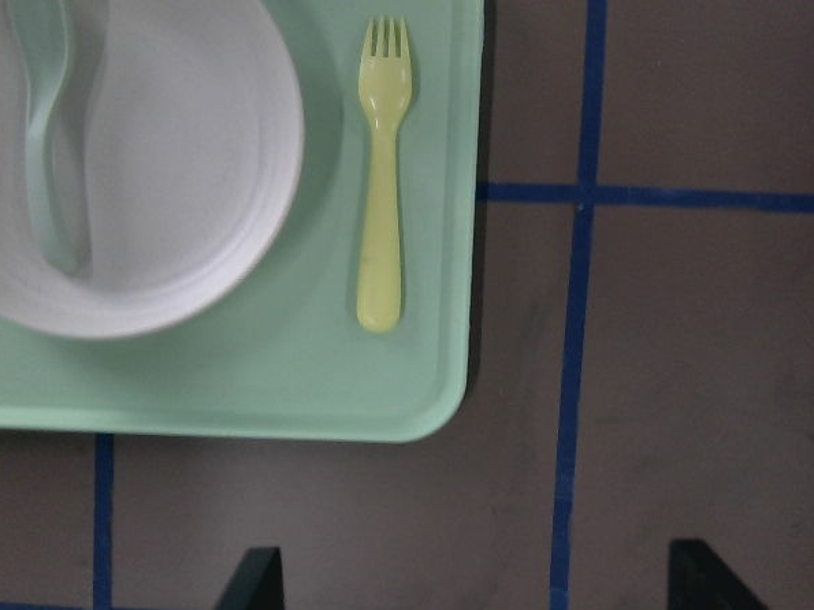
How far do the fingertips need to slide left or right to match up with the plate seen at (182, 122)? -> 13.4 cm left
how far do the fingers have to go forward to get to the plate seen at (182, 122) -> 17.1 cm
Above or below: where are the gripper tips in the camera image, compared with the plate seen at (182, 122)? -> below
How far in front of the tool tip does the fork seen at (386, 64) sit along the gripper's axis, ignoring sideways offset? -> 17.2 cm
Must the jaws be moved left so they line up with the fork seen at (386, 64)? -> yes
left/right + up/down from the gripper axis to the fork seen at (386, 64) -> 3.2 cm left, then 17.2 cm up
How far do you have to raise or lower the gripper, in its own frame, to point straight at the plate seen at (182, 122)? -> 14.5 cm up
